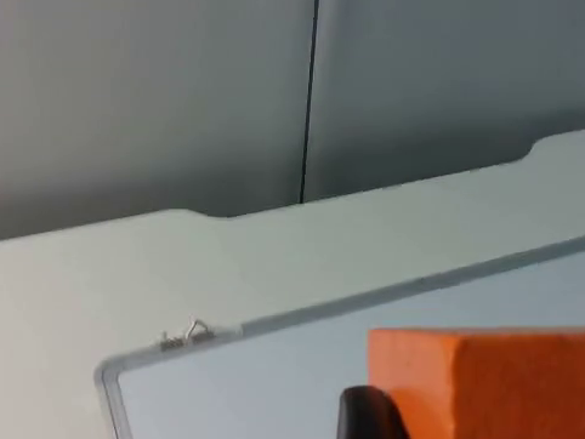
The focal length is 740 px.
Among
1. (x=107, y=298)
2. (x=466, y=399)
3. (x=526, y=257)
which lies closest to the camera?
(x=466, y=399)

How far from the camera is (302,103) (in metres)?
0.758

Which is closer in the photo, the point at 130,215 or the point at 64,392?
the point at 64,392

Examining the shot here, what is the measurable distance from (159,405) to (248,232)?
0.213 m

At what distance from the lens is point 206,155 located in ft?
2.520

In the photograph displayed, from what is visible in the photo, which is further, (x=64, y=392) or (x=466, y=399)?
(x=64, y=392)

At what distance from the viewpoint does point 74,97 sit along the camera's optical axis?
0.677 meters

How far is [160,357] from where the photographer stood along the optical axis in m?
0.604

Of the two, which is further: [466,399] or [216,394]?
[216,394]

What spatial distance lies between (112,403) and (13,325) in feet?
0.406

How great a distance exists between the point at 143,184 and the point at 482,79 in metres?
0.378

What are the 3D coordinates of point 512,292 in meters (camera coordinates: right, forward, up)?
(0.196, 0.673, -0.066)

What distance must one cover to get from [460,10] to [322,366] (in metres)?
0.376

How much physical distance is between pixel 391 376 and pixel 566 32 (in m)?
0.771

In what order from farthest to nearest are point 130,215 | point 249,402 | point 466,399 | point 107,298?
1. point 130,215
2. point 107,298
3. point 249,402
4. point 466,399

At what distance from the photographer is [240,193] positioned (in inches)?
32.22

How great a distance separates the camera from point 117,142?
72.5cm

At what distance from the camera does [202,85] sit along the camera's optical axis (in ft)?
2.320

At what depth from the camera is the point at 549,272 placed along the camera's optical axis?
0.695 m

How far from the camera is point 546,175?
0.814m

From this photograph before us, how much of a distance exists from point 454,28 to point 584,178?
21.9 cm

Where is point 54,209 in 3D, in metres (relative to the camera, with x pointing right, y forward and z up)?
(-0.245, 0.760, 0.011)

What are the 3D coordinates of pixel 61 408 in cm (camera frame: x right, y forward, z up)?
(-17.8, 56.9, -14.5)
